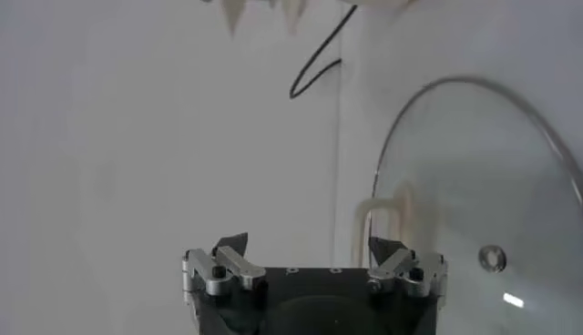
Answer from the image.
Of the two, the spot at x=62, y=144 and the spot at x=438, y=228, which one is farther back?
The spot at x=62, y=144 lies farther out.
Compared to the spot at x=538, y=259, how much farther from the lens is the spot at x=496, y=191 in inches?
It's 1.2 inches deeper.
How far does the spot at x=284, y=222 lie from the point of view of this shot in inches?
I'd estimate 23.8 inches.
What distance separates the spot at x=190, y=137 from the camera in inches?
Approximately 23.4 inches.
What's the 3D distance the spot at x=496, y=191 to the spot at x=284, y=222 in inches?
It's about 18.3 inches.
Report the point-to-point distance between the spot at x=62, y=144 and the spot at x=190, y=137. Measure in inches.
Roughly 9.7 inches in a straight line.
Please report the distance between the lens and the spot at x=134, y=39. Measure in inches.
It's 23.0 inches away.
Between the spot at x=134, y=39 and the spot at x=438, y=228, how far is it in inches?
Somewhere around 24.7 inches.
